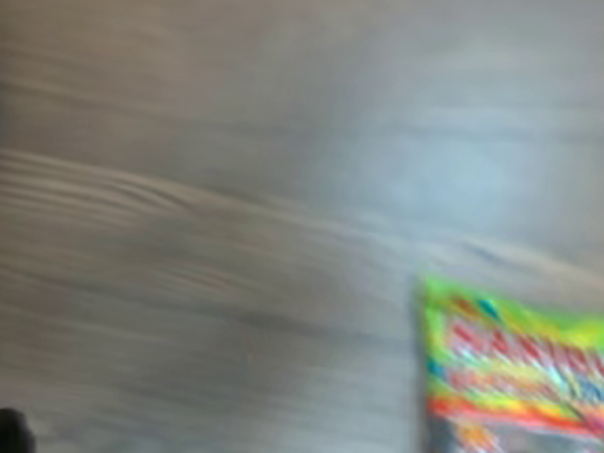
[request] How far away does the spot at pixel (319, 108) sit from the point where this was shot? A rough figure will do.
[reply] It's roughly 43 centimeters from the lens.
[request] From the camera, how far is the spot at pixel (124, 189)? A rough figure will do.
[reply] Somewhere near 44 centimeters.
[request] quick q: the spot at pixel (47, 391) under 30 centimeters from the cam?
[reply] No
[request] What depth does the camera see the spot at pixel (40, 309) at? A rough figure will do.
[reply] Looks like 44 centimeters.
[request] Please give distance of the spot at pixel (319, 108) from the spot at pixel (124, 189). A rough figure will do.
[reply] That's roughly 13 centimeters.
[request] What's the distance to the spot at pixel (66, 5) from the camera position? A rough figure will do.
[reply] The camera is 44 centimeters from the spot at pixel (66, 5).
